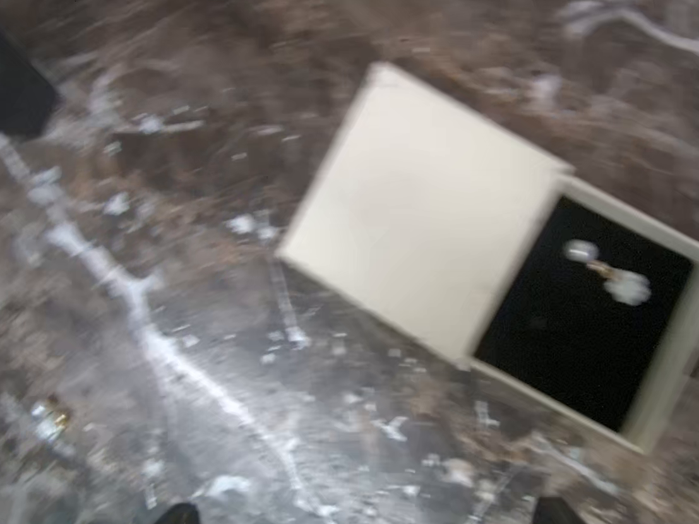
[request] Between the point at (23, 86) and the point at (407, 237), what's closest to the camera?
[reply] point at (23, 86)
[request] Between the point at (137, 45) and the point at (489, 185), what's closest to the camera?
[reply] point at (489, 185)
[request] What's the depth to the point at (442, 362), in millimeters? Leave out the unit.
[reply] 189
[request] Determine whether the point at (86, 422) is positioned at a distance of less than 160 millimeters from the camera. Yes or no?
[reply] No.
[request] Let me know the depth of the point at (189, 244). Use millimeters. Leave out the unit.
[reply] 207
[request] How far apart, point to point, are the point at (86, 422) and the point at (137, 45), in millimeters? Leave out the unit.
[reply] 173
